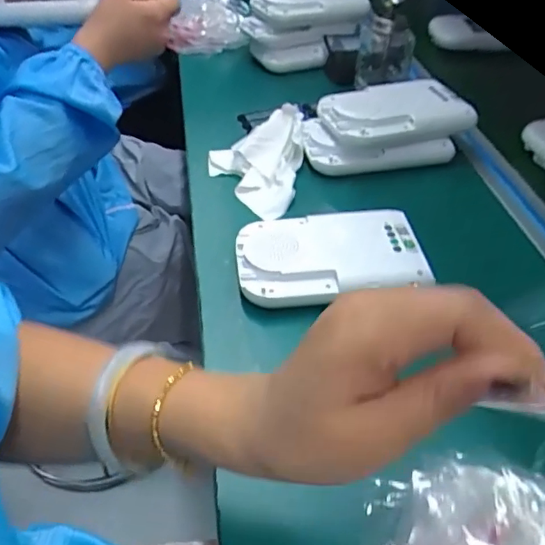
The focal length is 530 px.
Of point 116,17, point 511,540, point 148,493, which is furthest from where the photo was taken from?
point 148,493

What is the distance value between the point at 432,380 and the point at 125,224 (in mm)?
650

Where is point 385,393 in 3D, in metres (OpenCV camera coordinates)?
(0.041, 0.044, 0.194)

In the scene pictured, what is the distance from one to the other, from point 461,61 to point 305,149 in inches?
10.57

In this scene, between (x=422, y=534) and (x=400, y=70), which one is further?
(x=400, y=70)

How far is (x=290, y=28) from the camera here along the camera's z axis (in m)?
0.710

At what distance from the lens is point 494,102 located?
59.8 cm

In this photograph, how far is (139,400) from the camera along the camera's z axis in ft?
0.858

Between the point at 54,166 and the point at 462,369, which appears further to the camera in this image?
the point at 54,166

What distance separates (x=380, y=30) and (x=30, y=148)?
41.1 centimetres

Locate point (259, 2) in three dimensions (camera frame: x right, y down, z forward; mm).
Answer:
(-18, -370, 732)

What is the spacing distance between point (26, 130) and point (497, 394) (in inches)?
19.22

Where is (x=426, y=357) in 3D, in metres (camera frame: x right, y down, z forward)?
(0.054, 0.030, 0.187)

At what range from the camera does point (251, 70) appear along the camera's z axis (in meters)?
0.799

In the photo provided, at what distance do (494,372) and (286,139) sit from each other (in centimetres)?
41.3

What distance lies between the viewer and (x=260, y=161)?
0.544m

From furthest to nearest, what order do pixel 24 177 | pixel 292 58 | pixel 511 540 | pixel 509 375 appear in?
pixel 292 58
pixel 24 177
pixel 511 540
pixel 509 375

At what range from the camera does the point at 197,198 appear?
1.795 ft

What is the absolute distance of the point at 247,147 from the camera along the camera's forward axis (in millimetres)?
557

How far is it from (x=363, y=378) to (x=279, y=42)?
2.082 ft

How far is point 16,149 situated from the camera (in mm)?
501

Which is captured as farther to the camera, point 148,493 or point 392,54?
point 148,493

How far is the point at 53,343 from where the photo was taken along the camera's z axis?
0.981ft
